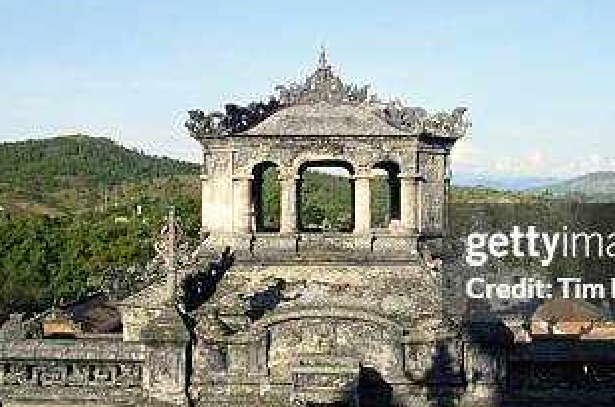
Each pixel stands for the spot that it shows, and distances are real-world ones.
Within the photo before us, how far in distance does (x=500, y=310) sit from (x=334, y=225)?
418 inches

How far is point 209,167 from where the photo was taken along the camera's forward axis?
83.5 ft

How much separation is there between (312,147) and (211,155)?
3.25m

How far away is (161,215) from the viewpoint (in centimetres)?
5056

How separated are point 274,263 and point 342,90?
6098 millimetres

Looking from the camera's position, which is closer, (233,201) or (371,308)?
(371,308)

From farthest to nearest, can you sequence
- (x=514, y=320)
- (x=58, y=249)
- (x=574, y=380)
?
1. (x=58, y=249)
2. (x=514, y=320)
3. (x=574, y=380)

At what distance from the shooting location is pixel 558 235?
121ft

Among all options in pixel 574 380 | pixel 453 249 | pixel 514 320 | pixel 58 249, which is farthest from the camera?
pixel 58 249

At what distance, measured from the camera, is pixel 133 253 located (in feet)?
108

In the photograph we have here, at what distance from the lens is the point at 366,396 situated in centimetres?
1300

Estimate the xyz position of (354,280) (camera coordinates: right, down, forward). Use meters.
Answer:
(1.30, 2.11, 22.10)

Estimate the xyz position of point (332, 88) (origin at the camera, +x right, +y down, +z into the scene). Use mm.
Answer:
(825, -3805, 25884)

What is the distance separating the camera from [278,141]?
25.3m

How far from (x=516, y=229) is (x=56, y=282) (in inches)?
796

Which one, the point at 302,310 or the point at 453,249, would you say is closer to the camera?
the point at 302,310

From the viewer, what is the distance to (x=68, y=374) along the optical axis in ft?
41.6

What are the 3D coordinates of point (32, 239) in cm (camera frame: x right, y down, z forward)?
(-977, 123, 2875)

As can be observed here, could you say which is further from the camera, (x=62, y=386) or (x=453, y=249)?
(x=453, y=249)

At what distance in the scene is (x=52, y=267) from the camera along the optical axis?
28.0 m

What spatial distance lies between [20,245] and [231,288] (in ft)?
32.5

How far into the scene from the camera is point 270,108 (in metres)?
25.9

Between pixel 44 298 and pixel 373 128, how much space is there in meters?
12.1
